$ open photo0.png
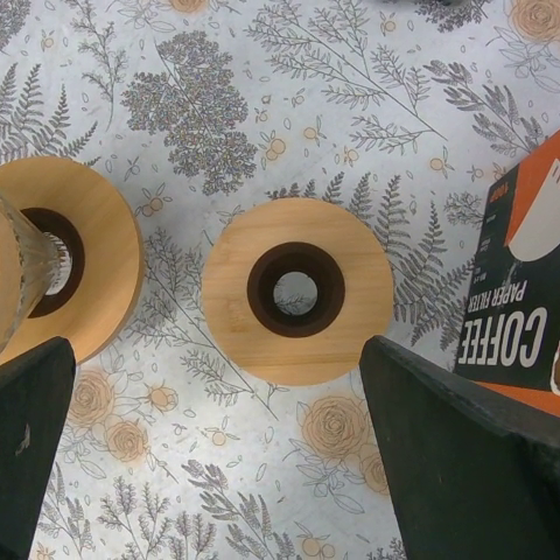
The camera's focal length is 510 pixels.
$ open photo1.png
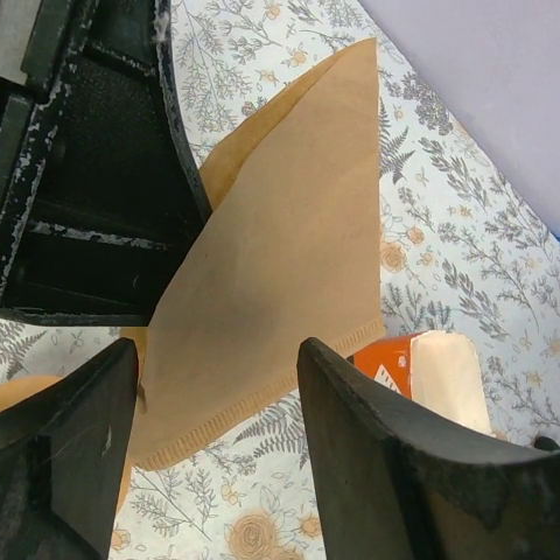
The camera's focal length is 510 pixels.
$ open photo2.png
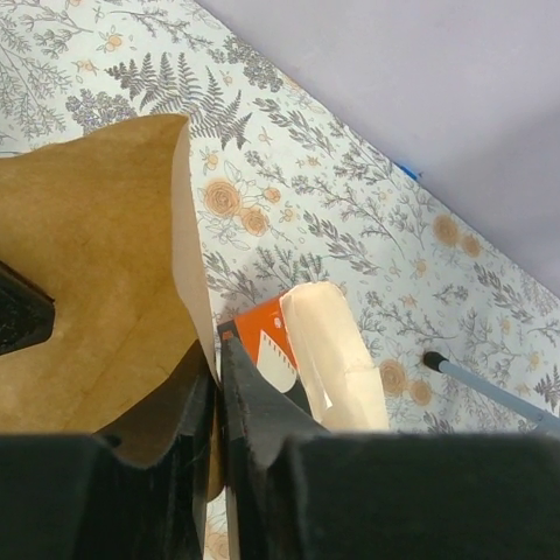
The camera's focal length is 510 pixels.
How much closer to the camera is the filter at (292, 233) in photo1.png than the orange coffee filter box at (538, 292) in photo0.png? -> 7.8 cm
